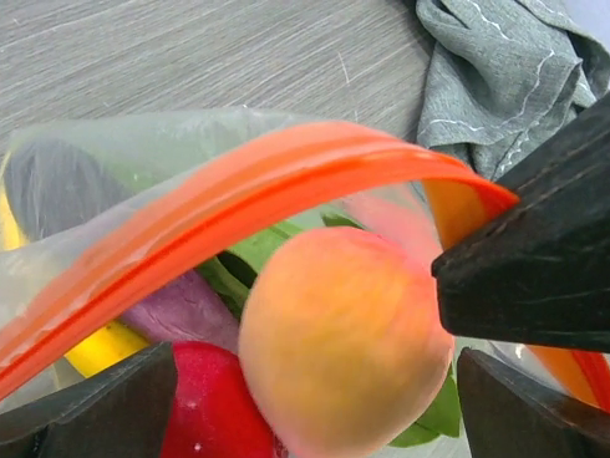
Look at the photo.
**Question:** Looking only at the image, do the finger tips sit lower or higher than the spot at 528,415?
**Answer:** higher

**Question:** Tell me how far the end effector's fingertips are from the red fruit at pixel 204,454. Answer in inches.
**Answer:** 1.9 inches

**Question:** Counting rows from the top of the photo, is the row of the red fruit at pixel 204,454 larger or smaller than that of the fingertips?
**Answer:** larger

